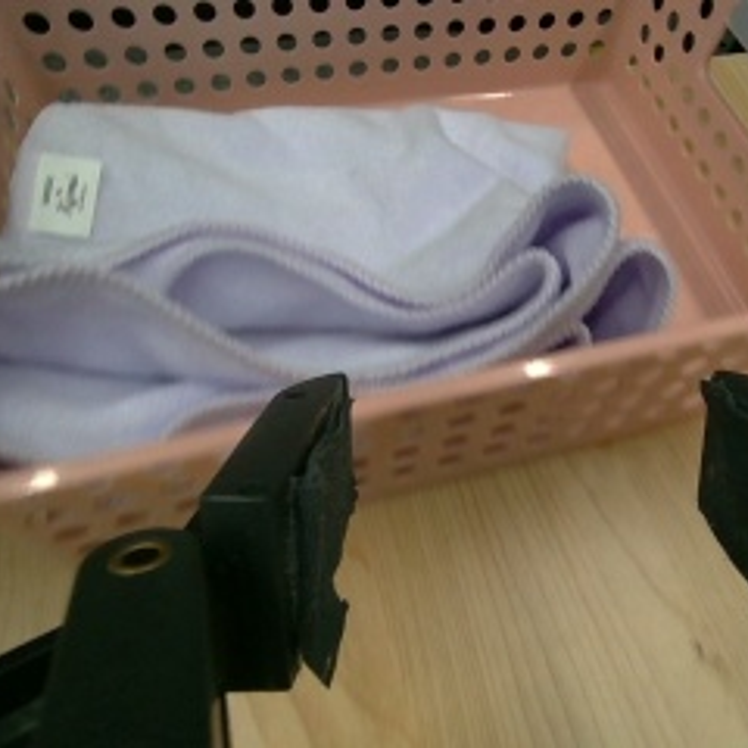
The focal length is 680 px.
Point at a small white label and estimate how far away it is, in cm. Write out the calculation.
Pixel: (63, 194)
Edges: (33, 190), (95, 201)
Size in the image = √((95 - 33)² + (201 - 190)²) = 63 px
True size ≈ 2.0 cm
Depth = focal length × true size / size in the image = 680 × 2.0 / 63 = 21.6 cm
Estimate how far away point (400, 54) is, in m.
0.307
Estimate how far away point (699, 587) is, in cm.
22.7
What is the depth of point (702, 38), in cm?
28.7
